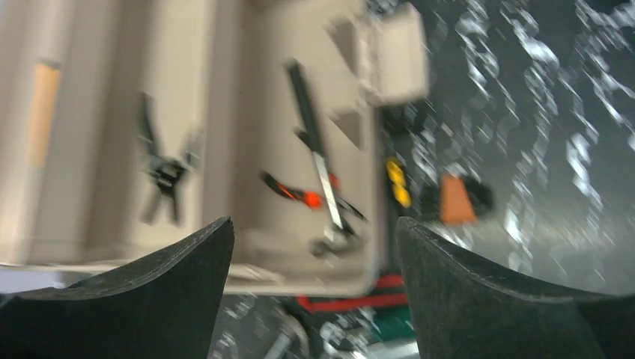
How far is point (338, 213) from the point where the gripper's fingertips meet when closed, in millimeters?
227

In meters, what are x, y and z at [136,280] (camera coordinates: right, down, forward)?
(-0.043, 0.023, 0.076)

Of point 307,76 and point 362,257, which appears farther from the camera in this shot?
point 307,76

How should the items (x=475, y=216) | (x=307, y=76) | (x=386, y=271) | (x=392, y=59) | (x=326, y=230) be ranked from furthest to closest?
(x=307, y=76) > (x=326, y=230) > (x=386, y=271) > (x=475, y=216) > (x=392, y=59)

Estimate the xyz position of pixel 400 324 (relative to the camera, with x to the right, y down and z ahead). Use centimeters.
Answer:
(8.1, 13.9, 31.7)

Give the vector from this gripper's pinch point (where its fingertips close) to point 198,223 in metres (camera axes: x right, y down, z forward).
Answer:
(-0.099, 0.015, 0.126)

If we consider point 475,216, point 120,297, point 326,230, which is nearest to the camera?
point 120,297

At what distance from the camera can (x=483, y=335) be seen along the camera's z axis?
0.071m

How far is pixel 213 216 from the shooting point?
0.292m

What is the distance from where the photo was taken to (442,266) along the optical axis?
9.3cm

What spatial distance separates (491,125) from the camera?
0.346 meters

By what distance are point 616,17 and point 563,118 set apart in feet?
0.365

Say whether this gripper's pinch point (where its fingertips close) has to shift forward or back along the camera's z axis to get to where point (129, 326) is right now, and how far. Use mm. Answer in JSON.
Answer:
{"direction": "back", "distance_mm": 82}

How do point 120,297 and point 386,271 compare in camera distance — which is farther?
point 386,271

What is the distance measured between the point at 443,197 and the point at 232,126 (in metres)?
0.235

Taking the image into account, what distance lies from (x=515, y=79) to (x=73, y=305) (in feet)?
1.338

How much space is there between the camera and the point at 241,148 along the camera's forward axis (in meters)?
0.445

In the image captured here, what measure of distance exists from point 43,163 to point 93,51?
0.130m

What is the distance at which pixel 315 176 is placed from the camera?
0.418 meters

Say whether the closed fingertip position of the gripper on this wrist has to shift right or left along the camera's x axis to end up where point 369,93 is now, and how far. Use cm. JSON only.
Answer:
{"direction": "right", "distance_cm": 4.9}

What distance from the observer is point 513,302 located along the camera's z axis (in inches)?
2.35

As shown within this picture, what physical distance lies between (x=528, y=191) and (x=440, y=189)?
82 millimetres

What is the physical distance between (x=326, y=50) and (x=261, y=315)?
36.6cm

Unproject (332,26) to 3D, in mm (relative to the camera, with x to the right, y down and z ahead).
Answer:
(14, -161, 333)

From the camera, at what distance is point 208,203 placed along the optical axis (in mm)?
288

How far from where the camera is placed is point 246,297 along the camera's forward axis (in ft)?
1.411

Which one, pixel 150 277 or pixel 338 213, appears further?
pixel 338 213
